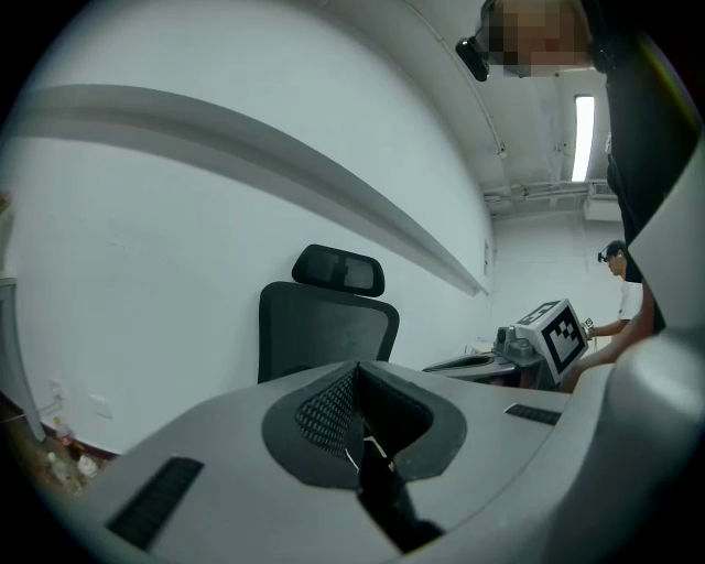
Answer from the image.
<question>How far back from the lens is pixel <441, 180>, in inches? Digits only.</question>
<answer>41.4</answer>
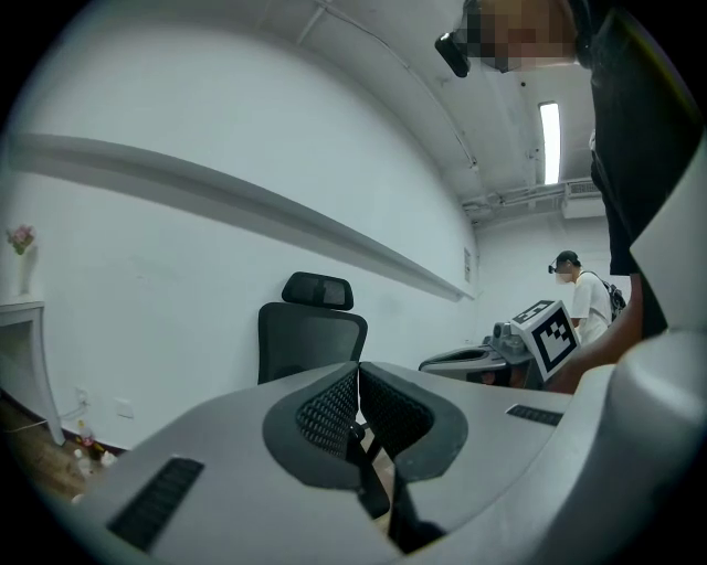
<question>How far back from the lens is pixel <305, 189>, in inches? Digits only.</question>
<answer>27.7</answer>
